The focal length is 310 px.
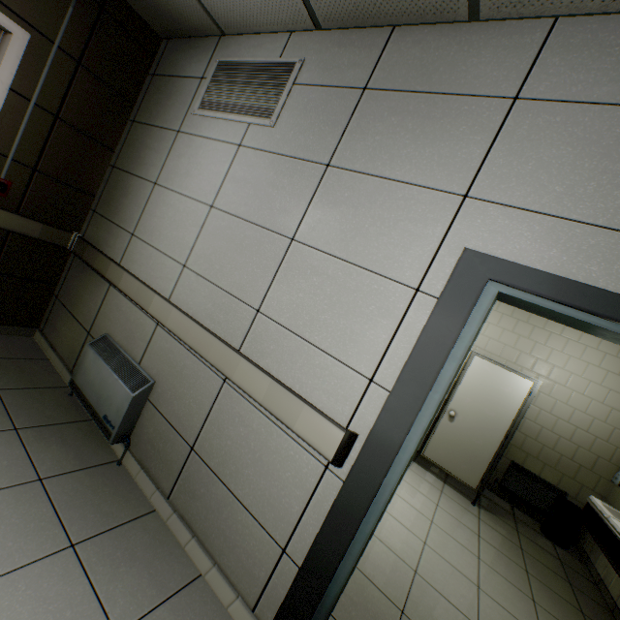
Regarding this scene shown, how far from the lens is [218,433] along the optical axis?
6.24 ft

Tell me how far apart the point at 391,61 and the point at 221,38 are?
1.71 m

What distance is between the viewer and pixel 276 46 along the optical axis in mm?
2262

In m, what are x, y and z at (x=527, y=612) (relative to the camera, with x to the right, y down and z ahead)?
(1.92, 2.67, 2.73)

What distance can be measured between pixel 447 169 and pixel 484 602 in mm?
3427

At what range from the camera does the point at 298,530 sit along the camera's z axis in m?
1.56

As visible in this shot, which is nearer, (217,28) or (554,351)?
(217,28)

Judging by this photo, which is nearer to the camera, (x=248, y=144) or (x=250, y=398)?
(x=250, y=398)

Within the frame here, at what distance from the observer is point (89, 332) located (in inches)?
110

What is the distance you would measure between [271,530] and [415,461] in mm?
3965

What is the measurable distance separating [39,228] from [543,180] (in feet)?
12.7

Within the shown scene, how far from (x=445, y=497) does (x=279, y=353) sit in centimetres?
384

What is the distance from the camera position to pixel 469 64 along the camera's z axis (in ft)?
5.10

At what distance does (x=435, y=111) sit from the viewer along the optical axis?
160 centimetres

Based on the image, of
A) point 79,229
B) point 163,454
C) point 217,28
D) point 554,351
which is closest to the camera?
point 163,454

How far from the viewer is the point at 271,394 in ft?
5.63

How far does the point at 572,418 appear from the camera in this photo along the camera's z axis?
4.92 metres

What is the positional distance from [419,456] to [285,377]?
4503 millimetres

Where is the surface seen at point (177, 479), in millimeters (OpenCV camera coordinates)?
(-851, 1087, 1994)

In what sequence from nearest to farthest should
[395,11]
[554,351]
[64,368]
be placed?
[395,11], [64,368], [554,351]

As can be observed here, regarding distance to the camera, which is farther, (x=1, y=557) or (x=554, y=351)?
(x=554, y=351)

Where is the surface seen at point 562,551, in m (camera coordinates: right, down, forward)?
(3.47, 3.32, 4.26)

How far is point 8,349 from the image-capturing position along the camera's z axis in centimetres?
287
